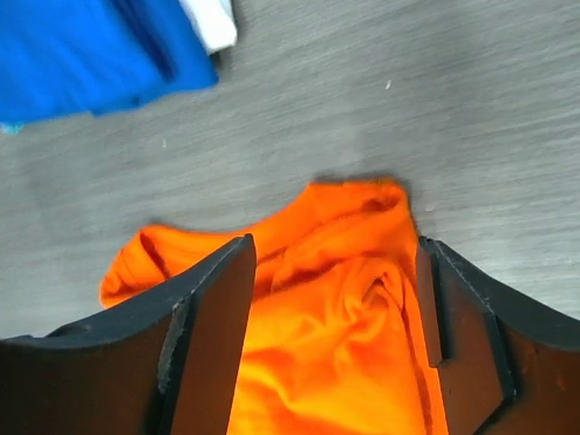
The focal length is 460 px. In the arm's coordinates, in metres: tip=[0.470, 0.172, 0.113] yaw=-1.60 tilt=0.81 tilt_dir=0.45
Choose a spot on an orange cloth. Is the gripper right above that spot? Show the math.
Orange cloth: pixel (338, 392)
Going straight down, the gripper lands at: (417, 199)
Error right in the image ≈ -0.028 m
Error up in the image ≈ -0.098 m
Image right, in the arm's axes = (cos(yaw), sin(yaw)) = (cos(-1.60), sin(-1.60)) = (-0.029, -1.000)
Image up, in the arm's axes = (-sin(yaw), cos(yaw)) = (1.000, -0.029)
Move = error right × image right + error up × image up = -0.028 × (-0.029, -1.000) + (-0.098) × (1.000, -0.029) = (-0.097, 0.031) m
New position = tip + move = (0.470, 0.172) + (-0.097, 0.031) = (0.373, 0.203) m
Length of the move = √((-0.097)² + 0.031²) = 0.102 m
Lined up (within 0.02 m)? 0.102 ≥ 0.02, so no
